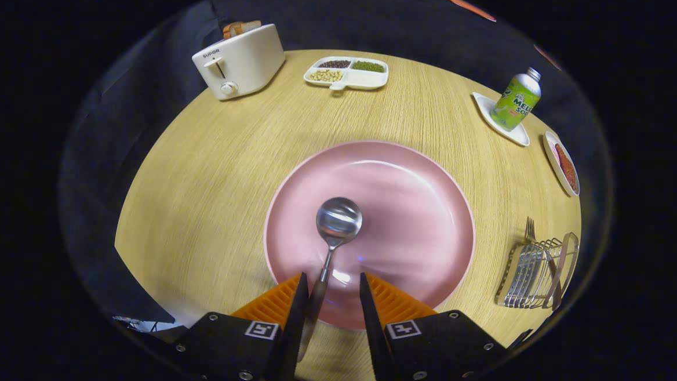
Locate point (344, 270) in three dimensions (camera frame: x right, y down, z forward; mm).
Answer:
(6, 91, 173)

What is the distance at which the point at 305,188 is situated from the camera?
0.205 m

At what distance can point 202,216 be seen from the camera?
0.698 feet

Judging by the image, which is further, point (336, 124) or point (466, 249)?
point (336, 124)

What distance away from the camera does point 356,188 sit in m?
0.210

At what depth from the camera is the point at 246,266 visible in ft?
0.603

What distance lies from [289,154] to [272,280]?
0.182 meters

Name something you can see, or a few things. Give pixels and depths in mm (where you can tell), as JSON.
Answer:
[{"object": "fork", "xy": [530, 230]}, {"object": "pink plate", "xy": [417, 216], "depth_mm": 194}, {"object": "wire cutlery holder", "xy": [530, 276]}, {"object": "white toaster", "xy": [240, 62]}, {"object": "metal spoon", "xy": [338, 220], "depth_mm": 186}, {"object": "green bottle", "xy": [515, 100]}]

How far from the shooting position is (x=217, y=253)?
191mm

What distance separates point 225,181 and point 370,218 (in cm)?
20.1

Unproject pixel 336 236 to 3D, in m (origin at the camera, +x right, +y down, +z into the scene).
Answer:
(-0.002, 0.052, 0.180)

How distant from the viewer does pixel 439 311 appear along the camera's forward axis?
0.149 metres

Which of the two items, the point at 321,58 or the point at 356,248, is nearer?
the point at 356,248

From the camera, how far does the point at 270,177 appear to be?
230 millimetres

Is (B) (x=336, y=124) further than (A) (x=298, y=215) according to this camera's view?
Yes

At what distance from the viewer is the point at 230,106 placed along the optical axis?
311mm

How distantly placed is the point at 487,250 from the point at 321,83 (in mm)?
401

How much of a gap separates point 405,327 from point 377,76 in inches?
16.77
